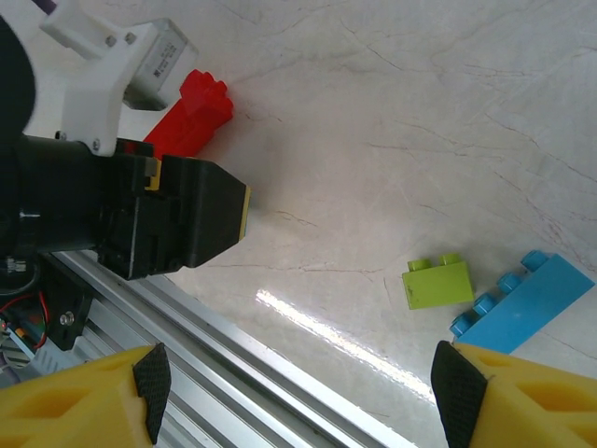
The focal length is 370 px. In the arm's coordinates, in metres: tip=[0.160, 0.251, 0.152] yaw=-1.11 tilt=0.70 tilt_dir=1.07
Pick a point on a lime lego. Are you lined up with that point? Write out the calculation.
Lime lego: pixel (438, 283)
Going straight down, the gripper lands at: (402, 304)
Gap right in the image ~ 0.024 m
Gap up in the image ~ 0.015 m
Image right, in the arm's axes = (cos(yaw), sin(yaw)) = (cos(-1.11), sin(-1.11)) = (0.445, -0.896)
Image up, in the arm's axes = (-sin(yaw), cos(yaw)) = (0.896, 0.445)
Move = gap right * image right + gap up * image up = 0.024 * (0.445, -0.896) + 0.015 * (0.896, 0.445) = (0.024, -0.015) m
Goal = tip + move = (0.160, 0.251) + (0.024, -0.015) = (0.184, 0.236) m
Distance to move = sqrt(0.024**2 + (-0.015)**2) = 0.028 m
Lined up (within 0.02 m)? 0.028 >= 0.02, so no
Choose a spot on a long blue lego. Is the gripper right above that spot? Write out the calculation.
Long blue lego: pixel (522, 303)
Going straight down, the gripper lands at: (402, 304)
Gap right in the image ~ 0.060 m
Gap up in the image ~ 0.006 m
Image right, in the arm's axes = (cos(yaw), sin(yaw)) = (cos(-1.11), sin(-1.11)) = (0.445, -0.896)
Image up, in the arm's axes = (-sin(yaw), cos(yaw)) = (0.896, 0.445)
Move = gap right * image right + gap up * image up = 0.060 * (0.445, -0.896) + 0.006 * (0.896, 0.445) = (0.032, -0.051) m
Goal = tip + move = (0.160, 0.251) + (0.032, -0.051) = (0.192, 0.200) m
Distance to move = sqrt(0.032**2 + (-0.051)**2) = 0.060 m
Lined up (within 0.02 m)? 0.060 >= 0.02, so no
